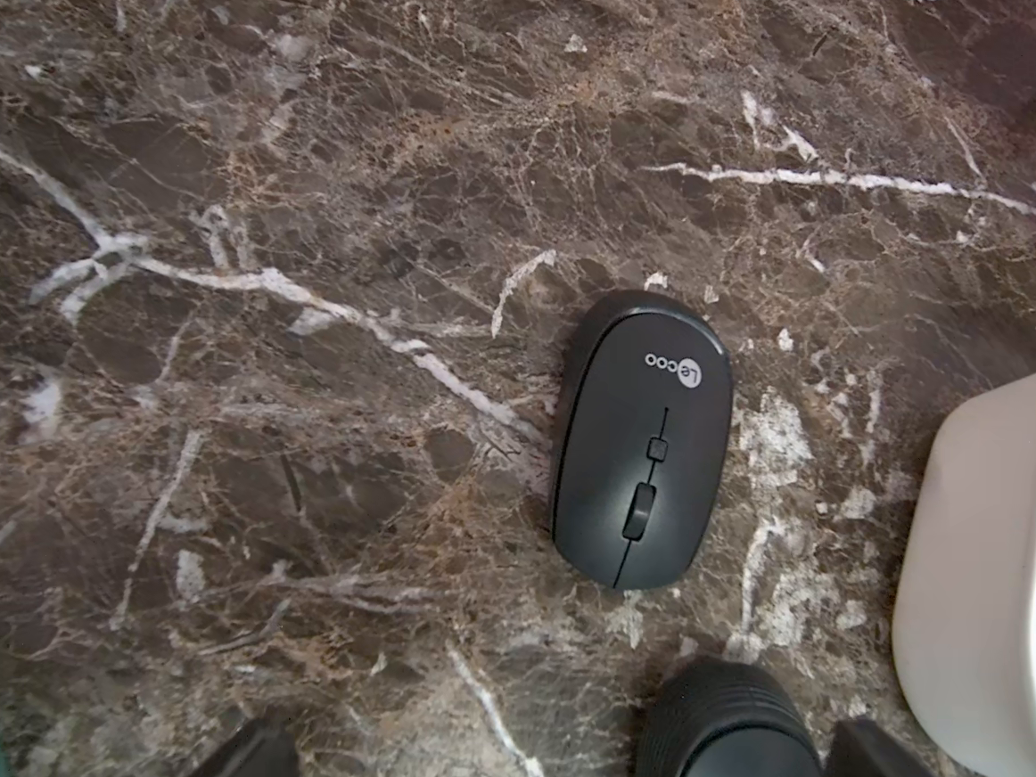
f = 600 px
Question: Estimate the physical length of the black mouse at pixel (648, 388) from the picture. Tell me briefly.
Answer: Looks like 92 millimeters.

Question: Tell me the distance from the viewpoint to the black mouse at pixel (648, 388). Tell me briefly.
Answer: The black mouse at pixel (648, 388) sits about 192 millimeters away.

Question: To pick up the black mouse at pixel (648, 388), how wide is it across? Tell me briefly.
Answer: About 57 millimeters.

